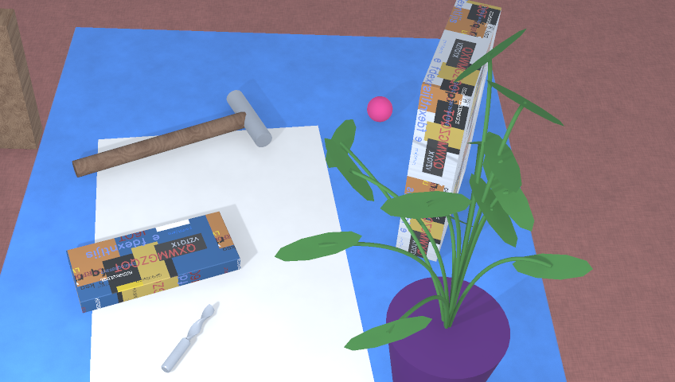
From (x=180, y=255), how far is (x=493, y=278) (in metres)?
0.412

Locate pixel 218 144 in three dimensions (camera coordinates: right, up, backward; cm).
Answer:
(-17.8, 7.0, -133.7)

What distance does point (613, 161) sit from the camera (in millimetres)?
2778

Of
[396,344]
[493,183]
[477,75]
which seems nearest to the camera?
[493,183]

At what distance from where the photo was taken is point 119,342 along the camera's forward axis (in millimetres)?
1081

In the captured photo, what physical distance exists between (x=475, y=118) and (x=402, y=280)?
0.800ft

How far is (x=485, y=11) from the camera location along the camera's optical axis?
3.658 feet

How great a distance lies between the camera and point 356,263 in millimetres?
1190

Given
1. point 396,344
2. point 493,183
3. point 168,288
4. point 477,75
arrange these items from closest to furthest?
point 493,183 → point 396,344 → point 477,75 → point 168,288

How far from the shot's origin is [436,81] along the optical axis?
3.316 ft

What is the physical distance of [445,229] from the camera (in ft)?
3.969

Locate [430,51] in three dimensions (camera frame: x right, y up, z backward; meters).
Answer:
(0.159, 0.239, -1.531)

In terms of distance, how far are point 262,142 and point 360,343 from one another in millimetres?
574

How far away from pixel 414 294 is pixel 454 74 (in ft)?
0.834

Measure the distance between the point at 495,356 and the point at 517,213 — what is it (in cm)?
20.4

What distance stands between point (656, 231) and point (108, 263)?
1.880 metres

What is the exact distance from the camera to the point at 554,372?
1088 millimetres

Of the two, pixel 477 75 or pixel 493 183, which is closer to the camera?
pixel 493 183

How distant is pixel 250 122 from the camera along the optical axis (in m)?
1.338

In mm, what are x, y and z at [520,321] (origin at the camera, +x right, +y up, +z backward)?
(233, -167, -1138)

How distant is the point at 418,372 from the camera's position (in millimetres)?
941

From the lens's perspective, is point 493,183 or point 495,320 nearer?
point 493,183

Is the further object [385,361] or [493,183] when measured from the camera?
[385,361]
